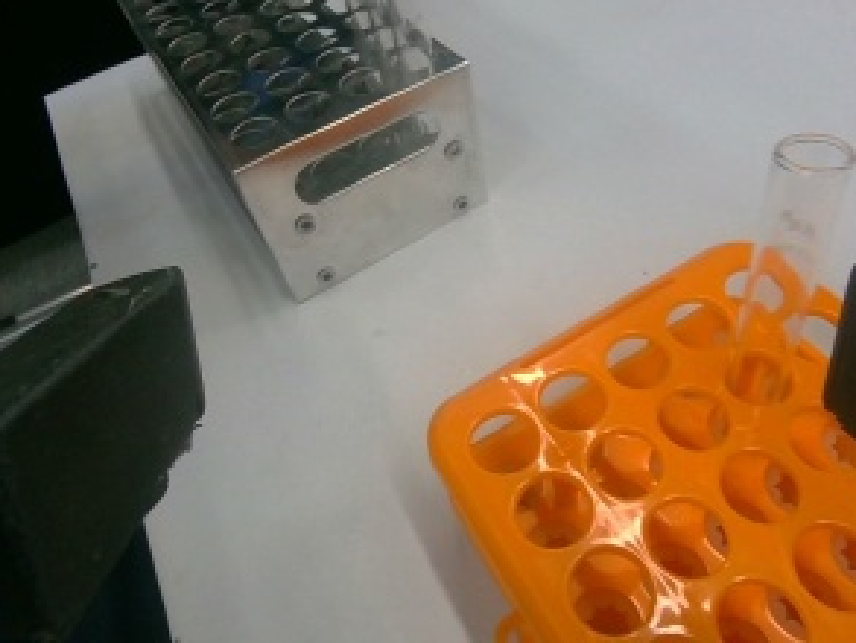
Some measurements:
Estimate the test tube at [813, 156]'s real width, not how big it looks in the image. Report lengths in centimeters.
1.5 centimeters
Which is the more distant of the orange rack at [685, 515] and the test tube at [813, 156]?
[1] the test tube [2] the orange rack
2
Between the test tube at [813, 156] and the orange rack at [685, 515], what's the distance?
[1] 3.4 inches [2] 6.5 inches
1
